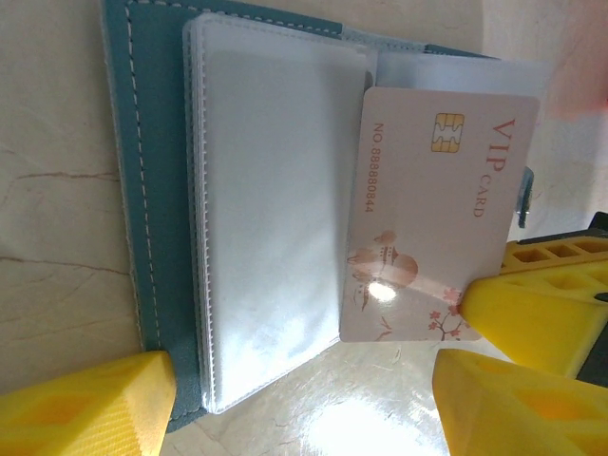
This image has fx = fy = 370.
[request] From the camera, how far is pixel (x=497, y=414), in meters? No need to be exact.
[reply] 0.06 meters
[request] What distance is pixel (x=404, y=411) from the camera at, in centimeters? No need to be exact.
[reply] 20 centimeters
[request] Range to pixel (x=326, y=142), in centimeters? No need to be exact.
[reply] 10 centimeters
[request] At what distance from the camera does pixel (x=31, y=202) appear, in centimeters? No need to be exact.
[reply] 7 centimeters
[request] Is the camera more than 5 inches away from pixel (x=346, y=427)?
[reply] Yes
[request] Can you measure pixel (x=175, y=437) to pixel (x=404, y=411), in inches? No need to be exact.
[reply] 5 inches
